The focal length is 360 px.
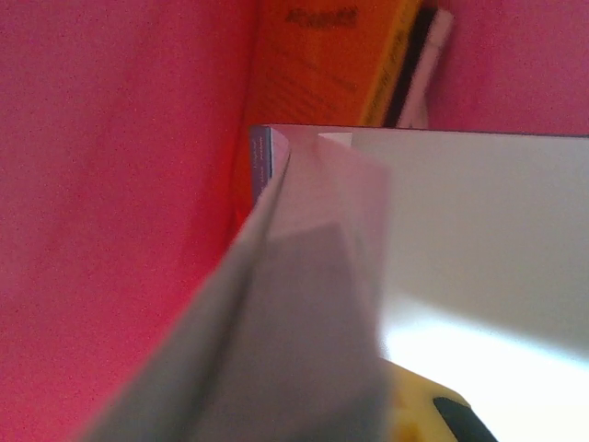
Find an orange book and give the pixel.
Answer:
[322,64]

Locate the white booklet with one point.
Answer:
[479,239]

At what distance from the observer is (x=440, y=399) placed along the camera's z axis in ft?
0.200
